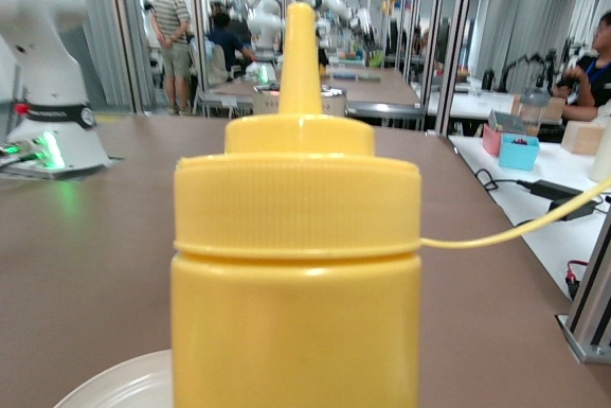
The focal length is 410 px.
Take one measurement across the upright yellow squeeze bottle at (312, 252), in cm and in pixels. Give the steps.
Physical span ~ 5.4 cm
Endpoints: (177, 252), (416, 252)
Apparent span = 416 - 177 = 239 px
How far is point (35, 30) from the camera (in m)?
0.791
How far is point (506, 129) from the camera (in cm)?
130.2
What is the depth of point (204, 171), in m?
0.083
